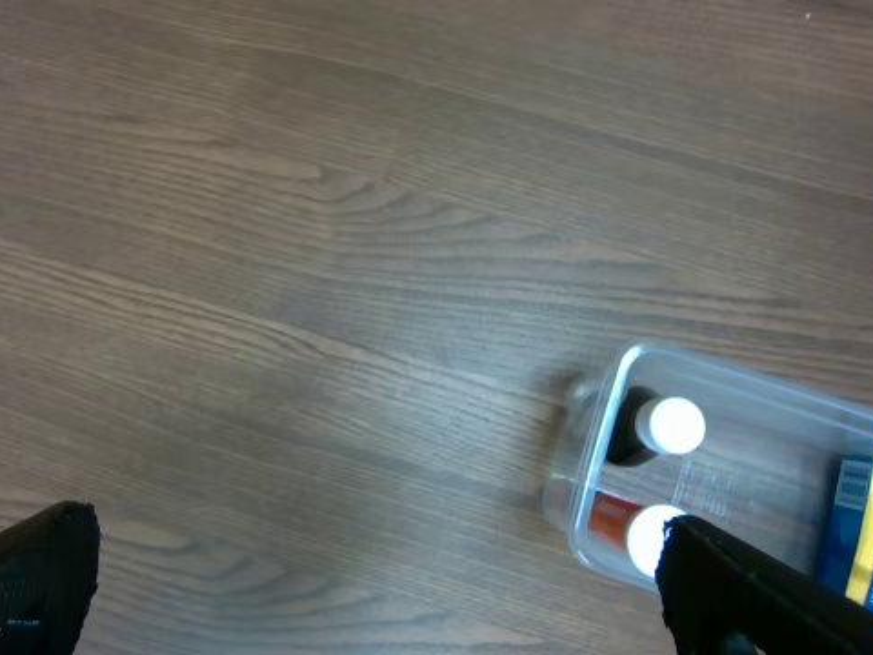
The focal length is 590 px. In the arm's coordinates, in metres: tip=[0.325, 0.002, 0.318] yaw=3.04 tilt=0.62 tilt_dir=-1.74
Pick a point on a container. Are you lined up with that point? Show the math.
Container: pixel (752, 481)
Spot straight below the gripper: (354, 450)
Offset right in the image: about 0.287 m
Offset up in the image: about -0.021 m
Image right, in the arm's axes = (cos(yaw), sin(yaw)) = (cos(3.04), sin(3.04)) = (-0.995, 0.101)
Image up, in the arm's axes = (-sin(yaw), cos(yaw)) = (-0.101, -0.995)
Move = offset right * image right + offset up * image up = 0.287 * (-0.995, 0.101) + (-0.021) * (-0.101, -0.995) = (-0.283, 0.050) m
Target = tip + move = (0.325, 0.002) + (-0.283, 0.050) = (0.042, 0.052) m
Length of the move = sqrt((-0.283)^2 + 0.050^2) = 0.287 m
Lined up (within 0.02 m)? 0.287 >= 0.02, so no
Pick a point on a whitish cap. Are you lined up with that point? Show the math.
Whitish cap: pixel (672, 421)
Spot straight below the gripper: (354, 450)
Offset right in the image: about 0.168 m
Offset up in the image: about 0.021 m
Image right, in the arm's axes = (cos(yaw), sin(yaw)) = (cos(3.04), sin(3.04)) = (-0.995, 0.101)
Image up, in the arm's axes = (-sin(yaw), cos(yaw)) = (-0.101, -0.995)
Move = offset right * image right + offset up * image up = 0.168 * (-0.995, 0.101) + 0.021 * (-0.101, -0.995) = (-0.169, -0.004) m
Target = tip + move = (0.325, 0.002) + (-0.169, -0.004) = (0.156, -0.002) m
Length of the move = sqrt((-0.169)^2 + (-0.004)^2) = 0.169 m
Lined up (within 0.02 m)? 0.169 >= 0.02, so no
